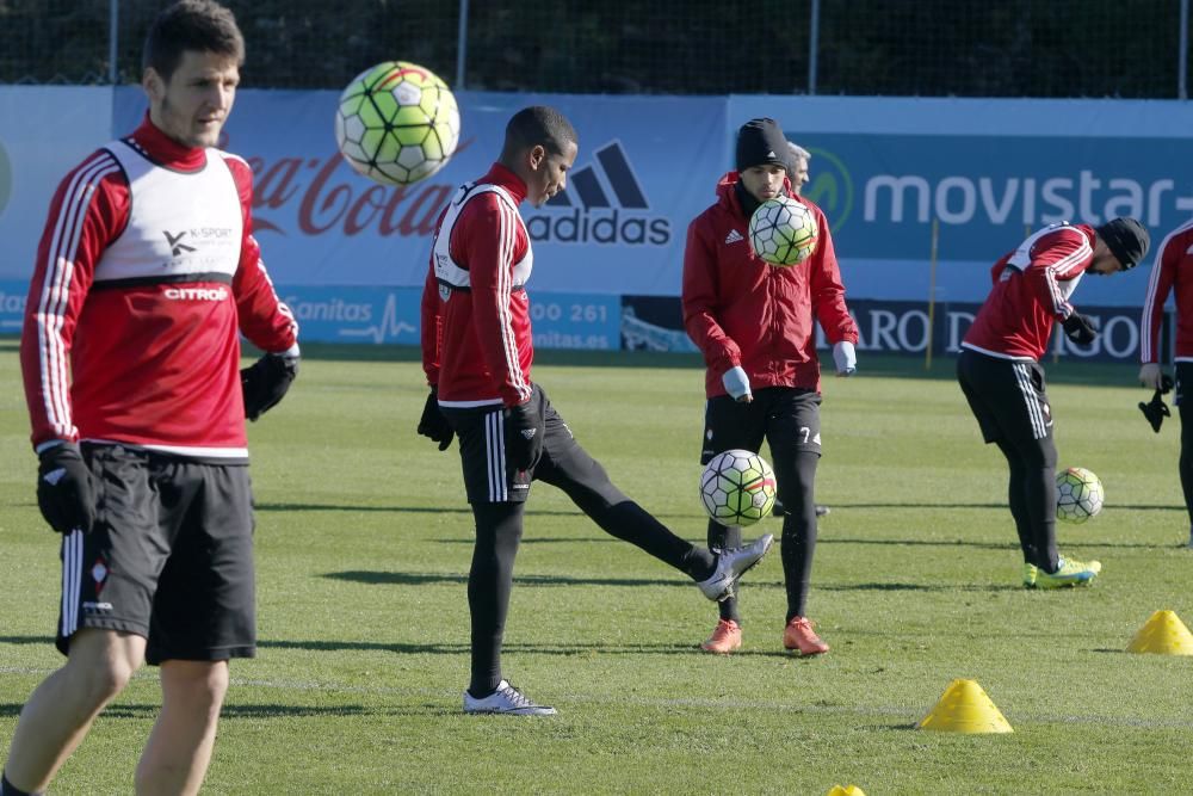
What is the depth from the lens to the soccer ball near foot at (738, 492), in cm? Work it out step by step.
Opposite edges: (699, 488), (777, 488)
Actual span across the view: about 29.9 cm
Span in the image = 777 - 699 = 78 px
Focal length: about 3980 px
Distance from the camera = focal length * actual span / span in the image = 3980 * 29.9 / 78 = 1525.7 cm
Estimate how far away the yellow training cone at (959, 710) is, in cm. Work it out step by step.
Opposite edges: (918, 727), (1012, 728)
Actual span across the view: about 28.8 cm
Span in the image = sqrt((1012 - 918)^2 + (728 - 727)^2) = 94 px
Distance from the camera = focal length * actual span / span in the image = 3980 * 28.8 / 94 = 1219.4 cm
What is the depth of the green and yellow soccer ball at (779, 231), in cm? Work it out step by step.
Opposite edges: (747, 231), (818, 231)
Actual span across the view: about 26.6 cm
Span in the image = 818 - 747 = 71 px
Distance from the camera = focal length * actual span / span in the image = 3980 * 26.6 / 71 = 1491.1 cm
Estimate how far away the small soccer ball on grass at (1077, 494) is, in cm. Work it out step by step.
Opposite edges: (1080, 467), (1080, 522)
Actual span across the view: about 29.3 cm
Span in the image = 522 - 467 = 55 px
Distance from the camera = focal length * actual span / span in the image = 3980 * 29.3 / 55 = 2120.3 cm
